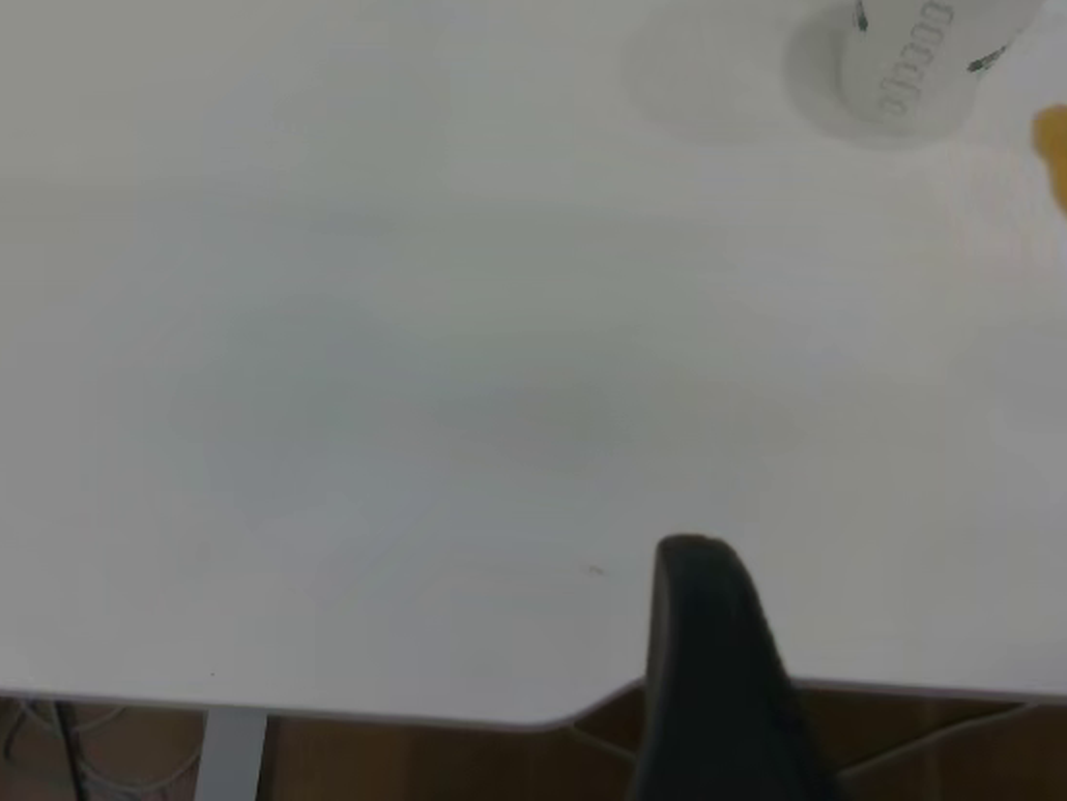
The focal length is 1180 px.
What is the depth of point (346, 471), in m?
0.483
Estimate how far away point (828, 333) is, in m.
0.509
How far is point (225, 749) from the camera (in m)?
1.204
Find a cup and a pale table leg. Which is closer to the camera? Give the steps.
Cup: pixel (938, 8), depth ≈ 46.4 cm
Pale table leg: pixel (229, 771), depth ≈ 119.4 cm
Depths: 46.4 < 119.4
Closer: cup
